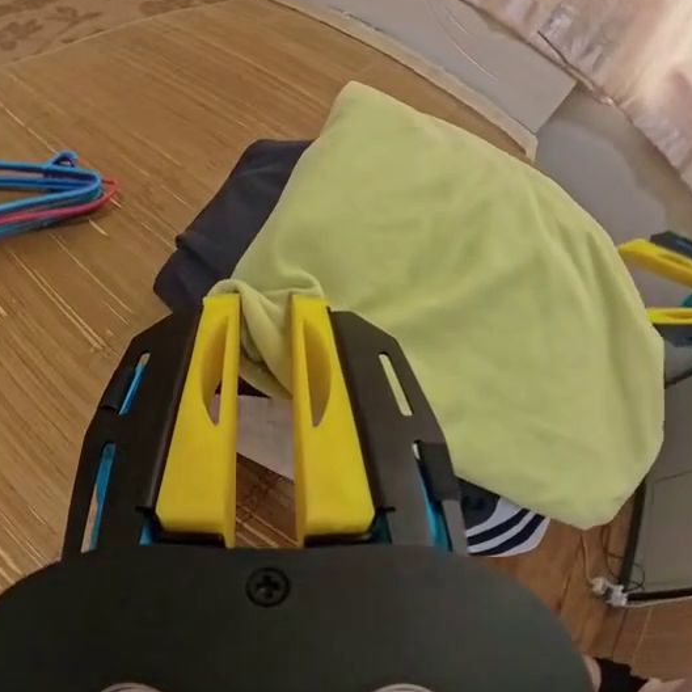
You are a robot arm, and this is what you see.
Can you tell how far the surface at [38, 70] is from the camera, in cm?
approximately 38.7 centimeters
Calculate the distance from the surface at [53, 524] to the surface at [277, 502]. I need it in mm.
approximately 196 millimeters
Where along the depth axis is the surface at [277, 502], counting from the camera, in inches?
approximately 12.3 inches
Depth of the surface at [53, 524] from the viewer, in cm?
approximately 22.1 centimeters
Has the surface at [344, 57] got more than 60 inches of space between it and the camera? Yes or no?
no
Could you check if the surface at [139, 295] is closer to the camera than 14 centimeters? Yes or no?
no
